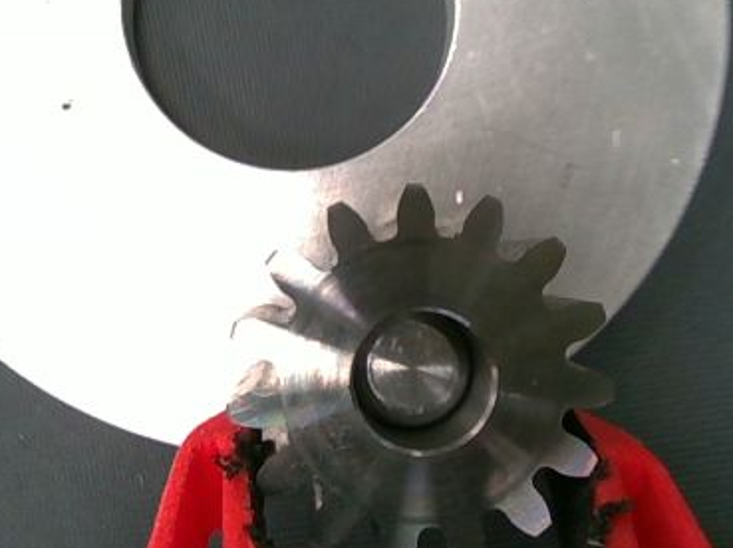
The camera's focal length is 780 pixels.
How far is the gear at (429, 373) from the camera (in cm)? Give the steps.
Real size ≈ 3.9 cm
Opposite edges: (314, 485), (561, 247)
Apparent size = √((561 - 314)² + (485 - 247)²) = 343 px
Distance = focal length × real size / apparent size = 780 × 3.9 / 343 = 8.9 cm
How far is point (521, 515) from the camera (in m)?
0.09
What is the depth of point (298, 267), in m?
0.09
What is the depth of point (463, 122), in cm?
12.0
